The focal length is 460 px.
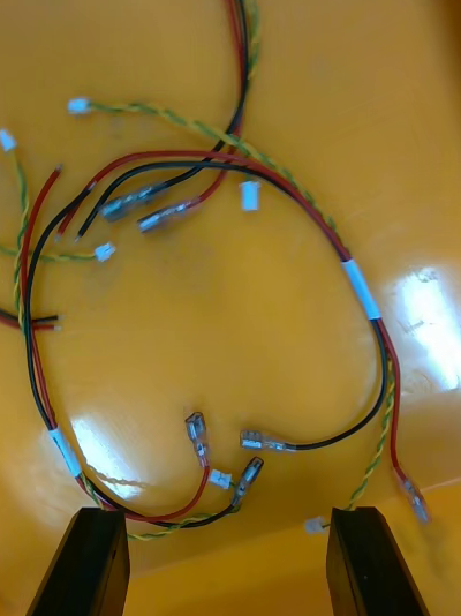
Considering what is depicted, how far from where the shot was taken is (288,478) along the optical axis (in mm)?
185

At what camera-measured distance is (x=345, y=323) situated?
16.0 centimetres

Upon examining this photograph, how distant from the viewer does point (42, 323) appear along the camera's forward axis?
0.167m

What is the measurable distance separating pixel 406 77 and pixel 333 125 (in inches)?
0.95

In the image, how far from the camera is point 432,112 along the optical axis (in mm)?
134

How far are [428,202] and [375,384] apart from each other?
0.067 meters

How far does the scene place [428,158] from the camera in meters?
0.139

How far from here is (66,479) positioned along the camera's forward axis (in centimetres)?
19.3

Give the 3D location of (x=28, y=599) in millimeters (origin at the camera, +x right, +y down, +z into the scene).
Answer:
(-99, 142, 222)

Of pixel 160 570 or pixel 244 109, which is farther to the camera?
pixel 160 570

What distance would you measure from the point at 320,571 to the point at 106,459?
95mm

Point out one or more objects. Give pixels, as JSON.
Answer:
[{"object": "pale cable sleeves", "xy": [360, 287]}]

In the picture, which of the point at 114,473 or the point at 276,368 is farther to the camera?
the point at 114,473

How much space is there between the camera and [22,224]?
153mm

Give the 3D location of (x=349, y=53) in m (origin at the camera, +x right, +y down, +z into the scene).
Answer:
(0.035, -0.074, 0.130)

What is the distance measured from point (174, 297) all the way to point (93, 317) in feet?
0.102

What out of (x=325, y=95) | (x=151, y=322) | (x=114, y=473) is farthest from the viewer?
(x=114, y=473)

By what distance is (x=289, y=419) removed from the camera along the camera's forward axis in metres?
0.175
